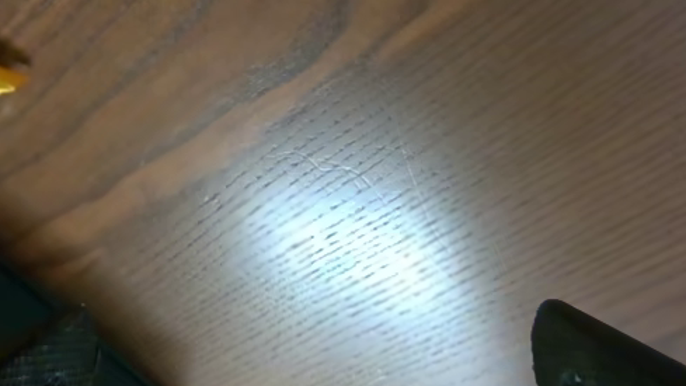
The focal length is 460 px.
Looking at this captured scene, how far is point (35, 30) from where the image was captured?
0.485 ft

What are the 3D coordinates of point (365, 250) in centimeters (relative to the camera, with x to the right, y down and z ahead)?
(0.9, 2.4, 19.6)

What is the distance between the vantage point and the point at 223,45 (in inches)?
6.02

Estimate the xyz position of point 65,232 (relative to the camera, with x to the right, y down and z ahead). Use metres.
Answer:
(-0.120, 0.017, 0.189)

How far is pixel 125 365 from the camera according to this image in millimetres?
227

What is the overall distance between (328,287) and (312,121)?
0.257ft

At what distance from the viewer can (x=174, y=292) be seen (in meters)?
0.206

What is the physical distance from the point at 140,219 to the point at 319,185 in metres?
0.077

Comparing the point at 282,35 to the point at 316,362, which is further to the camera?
the point at 316,362

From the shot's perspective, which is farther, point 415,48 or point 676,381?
point 415,48

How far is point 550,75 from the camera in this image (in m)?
0.161

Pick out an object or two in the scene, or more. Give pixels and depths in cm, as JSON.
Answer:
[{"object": "bare wooden table", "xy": [425, 129], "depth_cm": 17.0}]

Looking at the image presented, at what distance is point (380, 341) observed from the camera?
22.3 centimetres

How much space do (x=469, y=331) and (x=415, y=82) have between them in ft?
0.405

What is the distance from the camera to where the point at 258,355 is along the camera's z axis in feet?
0.742

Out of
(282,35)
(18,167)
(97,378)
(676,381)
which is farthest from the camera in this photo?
(97,378)

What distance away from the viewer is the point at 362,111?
16.6 cm

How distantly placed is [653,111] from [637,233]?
2.08 inches
